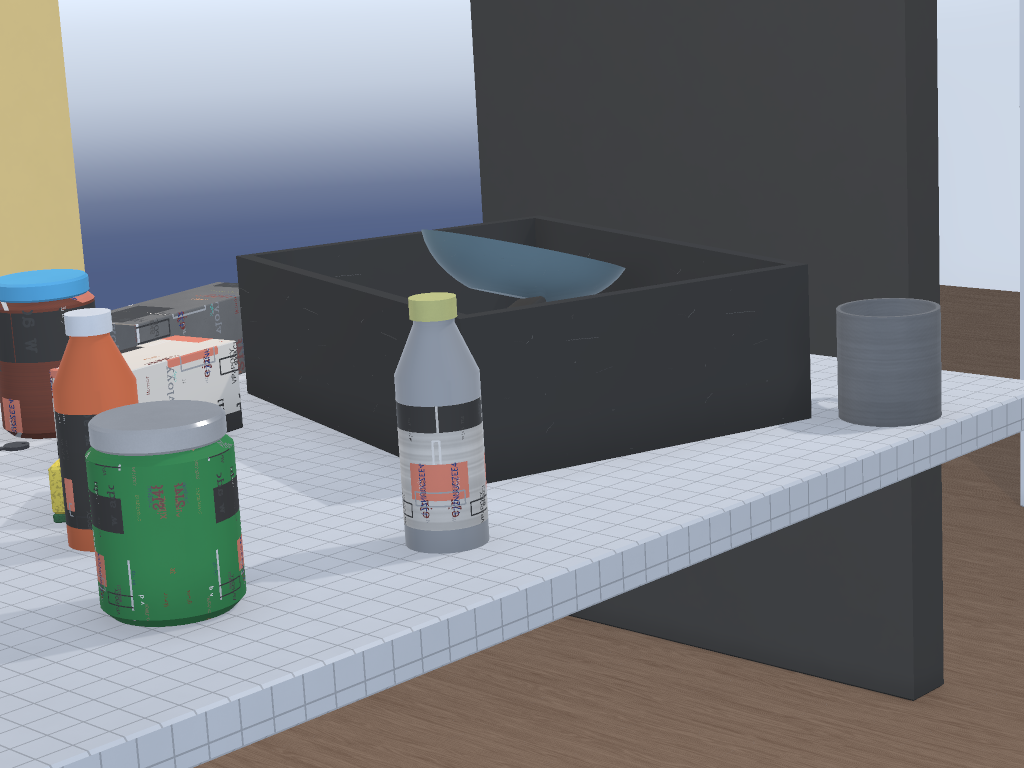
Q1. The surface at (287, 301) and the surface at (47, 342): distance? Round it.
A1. 0.2 m or so.

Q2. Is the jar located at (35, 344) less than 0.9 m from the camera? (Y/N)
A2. N.

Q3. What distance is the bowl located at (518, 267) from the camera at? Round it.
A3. About 1.7 m from the camera.

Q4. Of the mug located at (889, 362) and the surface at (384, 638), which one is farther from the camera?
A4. The mug located at (889, 362) is the farther one.

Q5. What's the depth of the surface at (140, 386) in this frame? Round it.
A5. 1.6 m.

